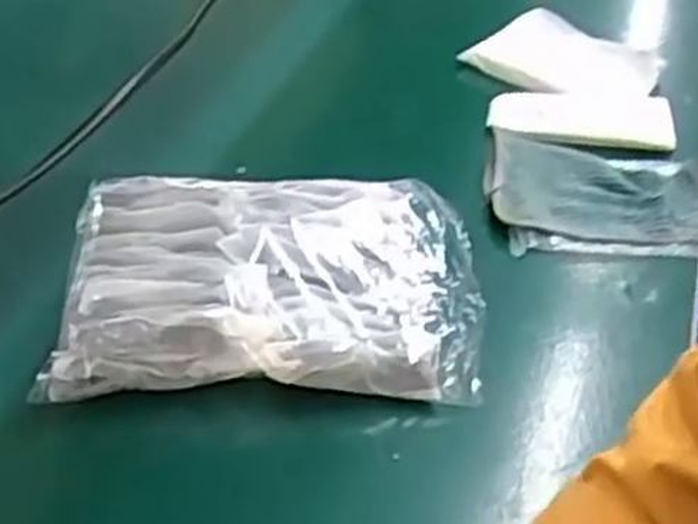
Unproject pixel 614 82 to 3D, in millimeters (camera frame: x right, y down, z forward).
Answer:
(304, -205, 1116)

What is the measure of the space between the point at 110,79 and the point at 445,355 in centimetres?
74.6

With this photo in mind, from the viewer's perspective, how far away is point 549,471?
67.8cm

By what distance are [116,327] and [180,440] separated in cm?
10.0

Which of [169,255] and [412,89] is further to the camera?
[412,89]

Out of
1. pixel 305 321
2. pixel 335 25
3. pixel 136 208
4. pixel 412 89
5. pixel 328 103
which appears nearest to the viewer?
pixel 305 321

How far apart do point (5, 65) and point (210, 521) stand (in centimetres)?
63.0

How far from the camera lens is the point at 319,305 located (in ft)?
2.385

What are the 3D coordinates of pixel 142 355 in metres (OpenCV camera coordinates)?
(-0.146, 0.066, 0.687)

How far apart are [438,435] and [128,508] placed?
0.763ft

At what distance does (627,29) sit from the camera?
2041mm

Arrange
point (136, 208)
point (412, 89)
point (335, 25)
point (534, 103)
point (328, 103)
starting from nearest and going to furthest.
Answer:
point (136, 208)
point (534, 103)
point (335, 25)
point (328, 103)
point (412, 89)

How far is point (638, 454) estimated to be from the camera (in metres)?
0.421

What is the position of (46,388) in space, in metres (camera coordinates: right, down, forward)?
(-0.213, 0.089, 0.682)

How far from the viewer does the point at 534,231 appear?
870 mm

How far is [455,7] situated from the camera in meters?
1.691

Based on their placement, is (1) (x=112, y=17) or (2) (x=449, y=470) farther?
(1) (x=112, y=17)

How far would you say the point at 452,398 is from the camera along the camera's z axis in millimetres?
726

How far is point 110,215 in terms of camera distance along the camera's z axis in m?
0.771

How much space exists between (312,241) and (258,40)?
59.1 cm

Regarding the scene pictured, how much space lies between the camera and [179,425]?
0.718 meters

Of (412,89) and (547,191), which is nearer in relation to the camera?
(547,191)

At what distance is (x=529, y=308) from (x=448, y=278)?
4.30 inches
